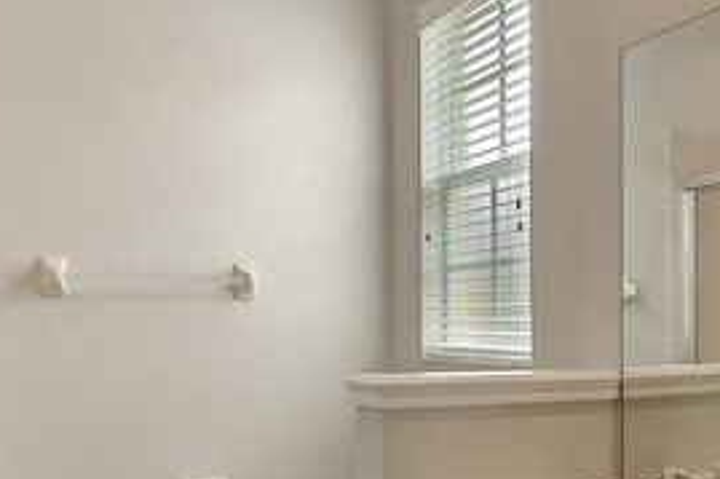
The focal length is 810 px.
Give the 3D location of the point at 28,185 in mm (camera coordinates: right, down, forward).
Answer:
(-995, -150, 2493)

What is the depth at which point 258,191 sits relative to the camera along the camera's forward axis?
2816 mm

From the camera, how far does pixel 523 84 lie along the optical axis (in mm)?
2392

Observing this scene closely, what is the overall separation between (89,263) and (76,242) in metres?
0.08

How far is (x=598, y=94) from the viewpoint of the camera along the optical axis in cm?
204

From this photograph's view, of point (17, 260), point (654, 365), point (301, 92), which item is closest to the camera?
point (654, 365)

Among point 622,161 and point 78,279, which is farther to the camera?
point 78,279

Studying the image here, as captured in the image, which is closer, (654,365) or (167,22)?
(654,365)

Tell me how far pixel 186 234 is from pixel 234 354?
428 millimetres

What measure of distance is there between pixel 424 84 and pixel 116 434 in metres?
1.55

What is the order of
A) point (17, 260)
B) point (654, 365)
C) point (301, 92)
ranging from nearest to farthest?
1. point (654, 365)
2. point (17, 260)
3. point (301, 92)

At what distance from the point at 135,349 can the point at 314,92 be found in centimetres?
110

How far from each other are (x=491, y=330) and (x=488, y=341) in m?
0.04

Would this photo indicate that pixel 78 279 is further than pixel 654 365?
Yes

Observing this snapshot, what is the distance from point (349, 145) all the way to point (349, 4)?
0.52 m

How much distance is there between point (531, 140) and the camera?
2290 millimetres

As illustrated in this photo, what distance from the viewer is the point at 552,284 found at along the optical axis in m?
2.17

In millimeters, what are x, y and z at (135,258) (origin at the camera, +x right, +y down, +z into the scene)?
(-713, 69, 2605)

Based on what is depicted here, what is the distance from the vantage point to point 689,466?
1652mm

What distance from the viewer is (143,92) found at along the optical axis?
268cm

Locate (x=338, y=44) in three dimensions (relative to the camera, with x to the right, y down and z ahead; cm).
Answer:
(-7, -69, 302)

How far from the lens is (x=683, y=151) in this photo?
70.1 inches

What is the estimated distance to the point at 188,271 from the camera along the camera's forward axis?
268cm
